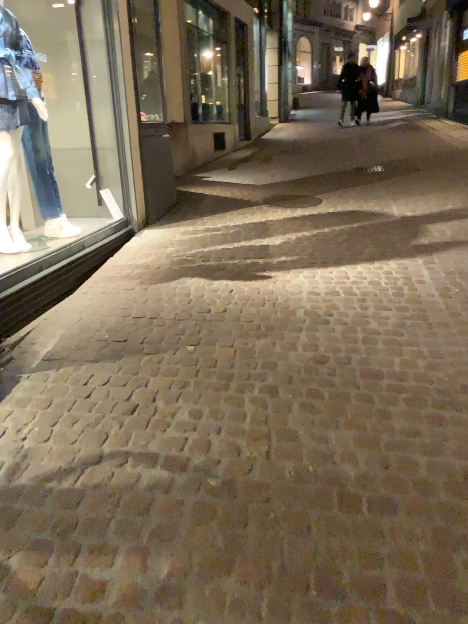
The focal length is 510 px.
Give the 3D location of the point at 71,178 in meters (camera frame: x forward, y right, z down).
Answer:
(4.27, -1.35, -1.06)

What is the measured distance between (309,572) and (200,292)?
224 centimetres

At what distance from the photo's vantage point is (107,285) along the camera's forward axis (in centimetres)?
368

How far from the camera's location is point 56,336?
297 centimetres

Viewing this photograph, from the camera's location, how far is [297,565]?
150 centimetres

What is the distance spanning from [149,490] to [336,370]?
112 centimetres

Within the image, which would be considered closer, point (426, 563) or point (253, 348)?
point (426, 563)

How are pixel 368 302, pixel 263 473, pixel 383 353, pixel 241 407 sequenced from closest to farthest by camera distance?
1. pixel 263 473
2. pixel 241 407
3. pixel 383 353
4. pixel 368 302

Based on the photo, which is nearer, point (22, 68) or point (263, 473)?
point (263, 473)

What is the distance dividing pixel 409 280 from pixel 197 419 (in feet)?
6.75

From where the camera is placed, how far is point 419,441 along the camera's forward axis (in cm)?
202

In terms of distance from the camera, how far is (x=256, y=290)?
11.5 feet

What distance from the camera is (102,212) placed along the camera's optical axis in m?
4.88

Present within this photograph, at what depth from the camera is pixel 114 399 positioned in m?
2.35

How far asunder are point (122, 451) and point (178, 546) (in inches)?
20.9

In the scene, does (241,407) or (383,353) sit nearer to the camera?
(241,407)

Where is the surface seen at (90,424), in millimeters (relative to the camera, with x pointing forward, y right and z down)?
(2184, -605, 504)

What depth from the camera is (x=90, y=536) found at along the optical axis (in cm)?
163

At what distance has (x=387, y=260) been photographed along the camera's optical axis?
13.0ft

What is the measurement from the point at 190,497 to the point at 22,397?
1.07 meters

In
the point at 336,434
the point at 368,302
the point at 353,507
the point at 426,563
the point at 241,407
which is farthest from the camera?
the point at 368,302

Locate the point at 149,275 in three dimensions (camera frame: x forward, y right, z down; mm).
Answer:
(3830, -627, -221)

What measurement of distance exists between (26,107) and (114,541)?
294cm
